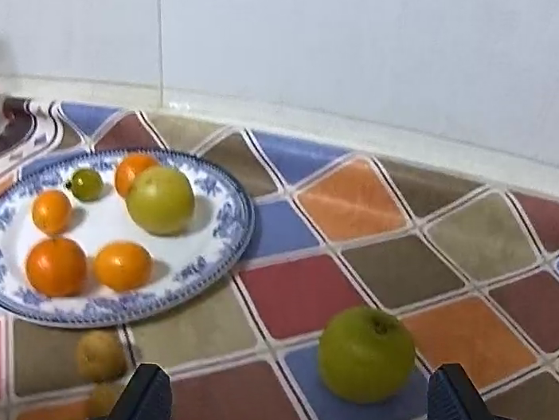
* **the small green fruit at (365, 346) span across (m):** 0.048
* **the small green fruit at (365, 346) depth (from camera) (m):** 0.227
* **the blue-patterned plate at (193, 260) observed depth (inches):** 12.6
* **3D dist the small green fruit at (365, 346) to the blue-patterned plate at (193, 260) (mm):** 142
